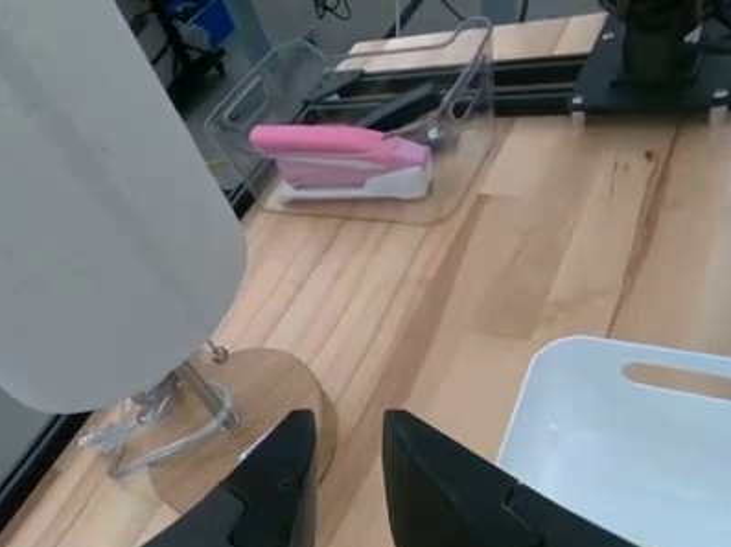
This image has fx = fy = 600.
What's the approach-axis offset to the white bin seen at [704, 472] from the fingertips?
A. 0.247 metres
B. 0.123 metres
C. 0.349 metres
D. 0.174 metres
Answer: D.
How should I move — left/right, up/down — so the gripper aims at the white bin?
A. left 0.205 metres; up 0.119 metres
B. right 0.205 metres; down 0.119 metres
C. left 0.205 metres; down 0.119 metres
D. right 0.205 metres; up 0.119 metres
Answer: B.
